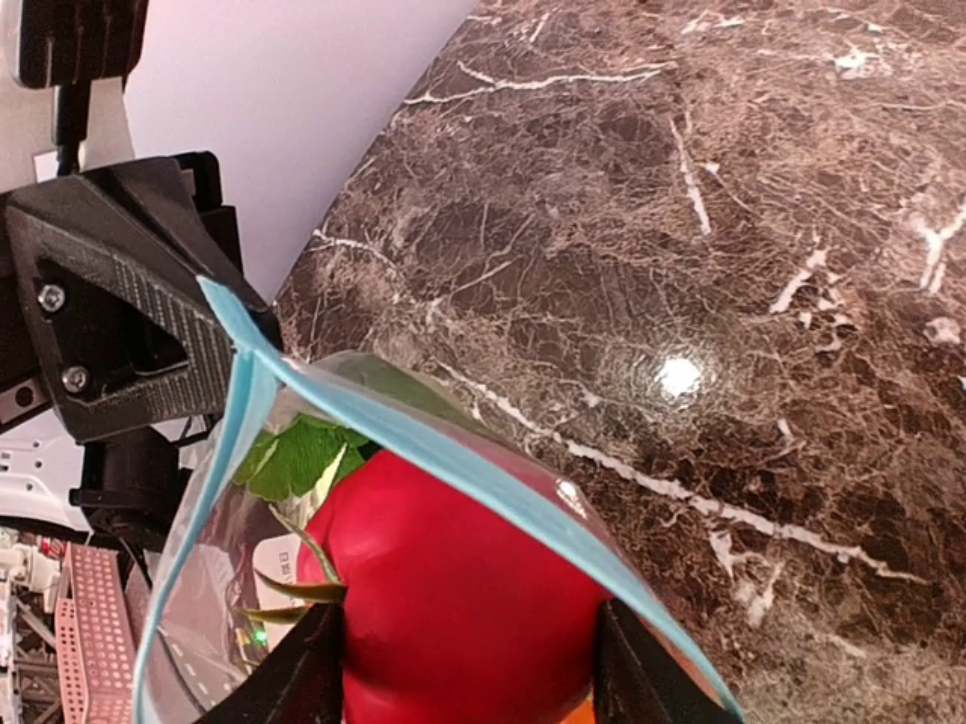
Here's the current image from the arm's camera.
### How far does the red fruit at (471, 622) sit from the gripper fingertips? Give it in m.
0.015 meters

